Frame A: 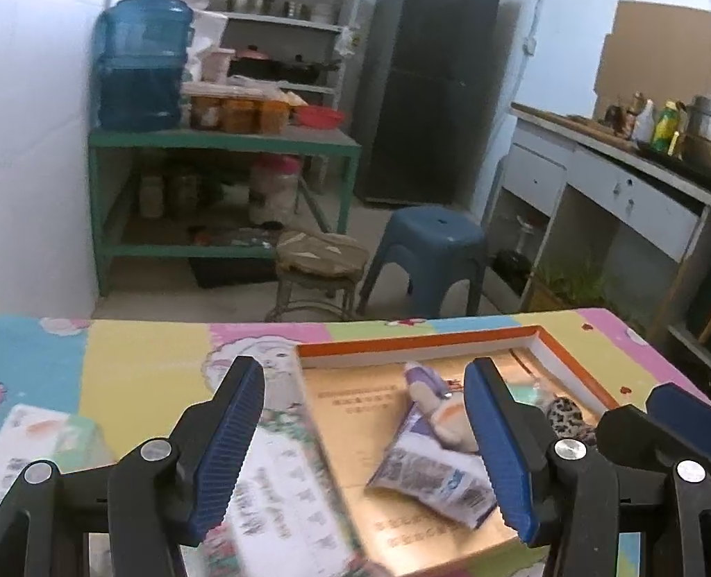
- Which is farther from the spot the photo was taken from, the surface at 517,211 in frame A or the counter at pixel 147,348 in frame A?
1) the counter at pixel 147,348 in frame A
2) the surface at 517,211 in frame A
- 2)
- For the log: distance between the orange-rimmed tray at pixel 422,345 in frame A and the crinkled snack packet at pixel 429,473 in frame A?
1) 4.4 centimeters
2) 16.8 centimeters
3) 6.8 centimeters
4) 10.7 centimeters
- 2)
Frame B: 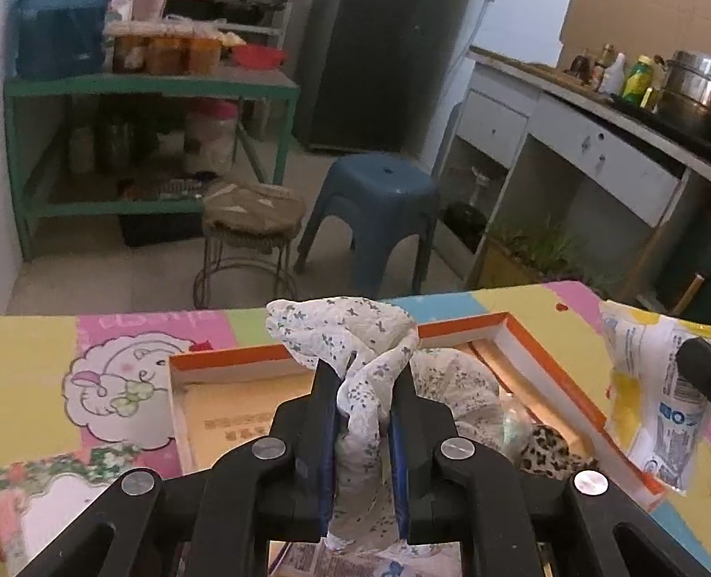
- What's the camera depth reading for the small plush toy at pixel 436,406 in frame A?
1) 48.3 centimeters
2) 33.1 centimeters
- 2)
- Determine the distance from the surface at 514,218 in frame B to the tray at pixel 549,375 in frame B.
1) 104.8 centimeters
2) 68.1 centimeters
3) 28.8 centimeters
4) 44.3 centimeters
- 1)
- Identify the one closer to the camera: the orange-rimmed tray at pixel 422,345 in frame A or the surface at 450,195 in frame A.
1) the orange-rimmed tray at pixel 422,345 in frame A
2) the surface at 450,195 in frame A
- 1)
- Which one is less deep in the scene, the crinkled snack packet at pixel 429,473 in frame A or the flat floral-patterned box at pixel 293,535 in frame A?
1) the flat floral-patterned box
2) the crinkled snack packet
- 1)
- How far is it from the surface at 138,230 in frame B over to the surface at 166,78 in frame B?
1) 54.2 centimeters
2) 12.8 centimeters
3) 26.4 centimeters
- 1)
